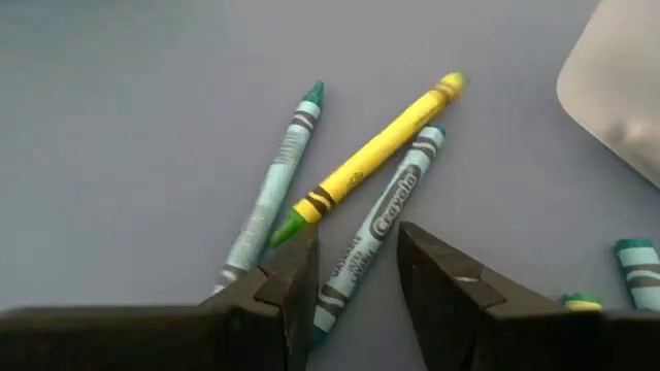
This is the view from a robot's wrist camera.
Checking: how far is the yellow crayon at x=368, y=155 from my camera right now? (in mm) 116 mm
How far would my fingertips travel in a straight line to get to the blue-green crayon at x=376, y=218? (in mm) 9 mm
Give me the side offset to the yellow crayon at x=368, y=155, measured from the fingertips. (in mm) right 3 mm
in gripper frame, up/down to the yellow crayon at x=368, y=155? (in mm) up 24 mm
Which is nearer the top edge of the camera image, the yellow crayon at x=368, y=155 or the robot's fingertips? the yellow crayon at x=368, y=155
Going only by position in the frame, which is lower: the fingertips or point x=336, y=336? point x=336, y=336
